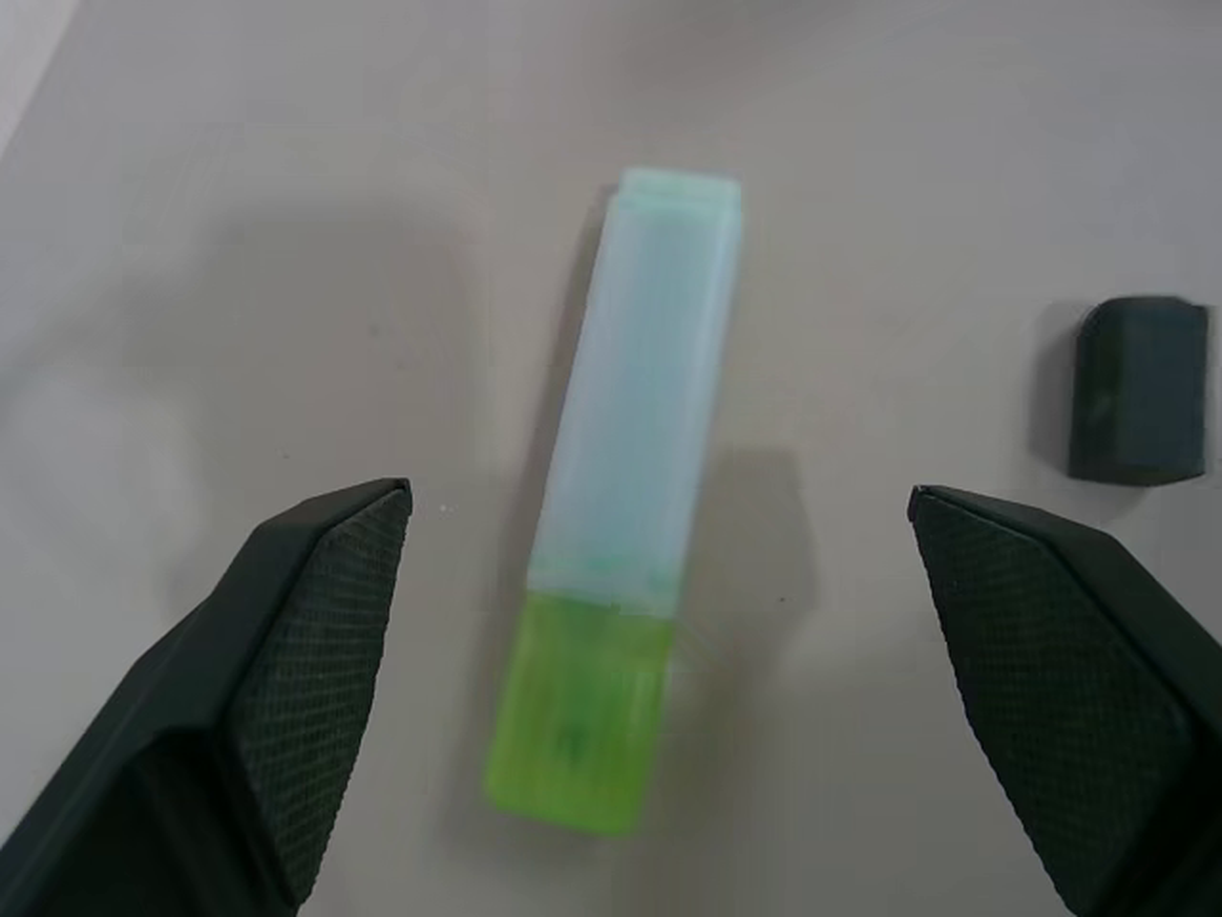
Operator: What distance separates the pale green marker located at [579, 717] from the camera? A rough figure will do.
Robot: 11 centimeters.
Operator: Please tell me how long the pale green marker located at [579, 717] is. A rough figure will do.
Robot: 11 centimeters.
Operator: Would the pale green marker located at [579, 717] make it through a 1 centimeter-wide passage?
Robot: No.
